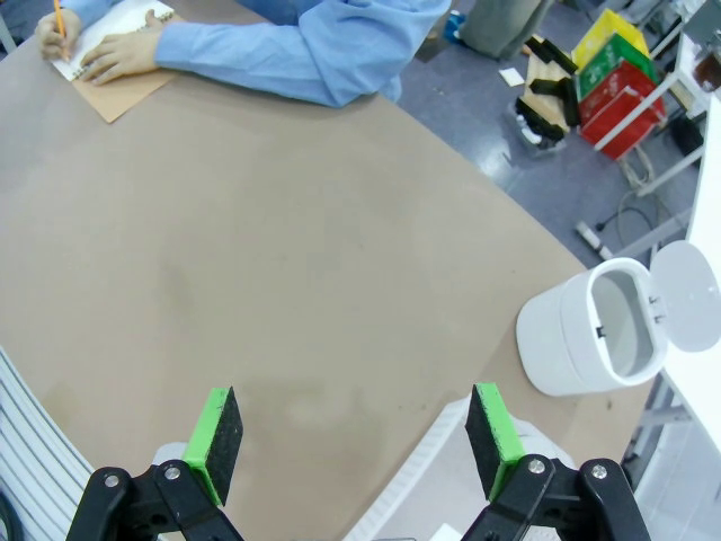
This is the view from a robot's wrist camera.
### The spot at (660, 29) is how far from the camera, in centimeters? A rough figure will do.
259 centimeters

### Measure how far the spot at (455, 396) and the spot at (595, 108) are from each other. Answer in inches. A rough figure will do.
79 inches

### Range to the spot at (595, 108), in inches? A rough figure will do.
69 inches

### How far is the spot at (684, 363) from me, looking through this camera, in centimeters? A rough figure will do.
54 centimeters

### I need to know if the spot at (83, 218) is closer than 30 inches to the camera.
Yes

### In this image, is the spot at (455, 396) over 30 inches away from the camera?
No

